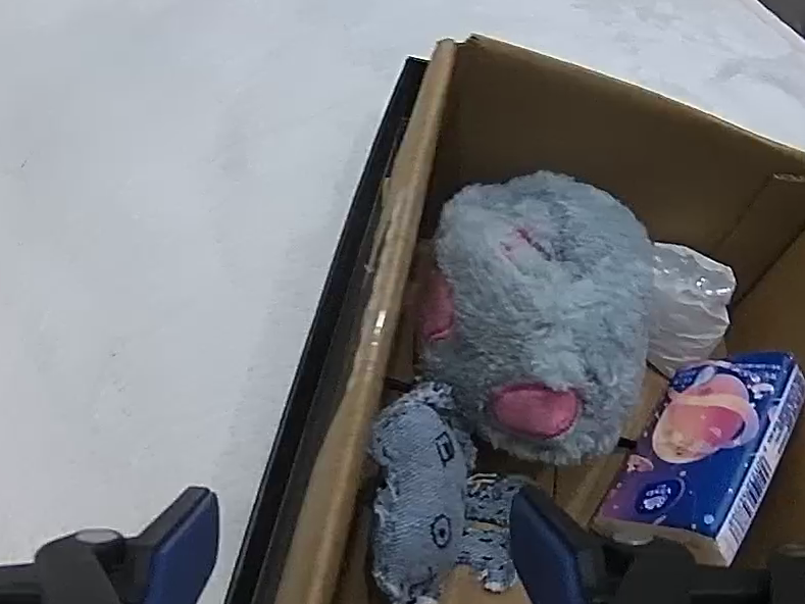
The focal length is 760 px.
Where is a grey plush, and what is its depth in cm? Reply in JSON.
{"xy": [543, 264], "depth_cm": 21.7}
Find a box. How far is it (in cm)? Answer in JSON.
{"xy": [498, 112], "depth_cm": 24.6}
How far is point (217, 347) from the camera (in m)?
0.278
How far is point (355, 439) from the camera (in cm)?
15.2
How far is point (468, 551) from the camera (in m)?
0.225
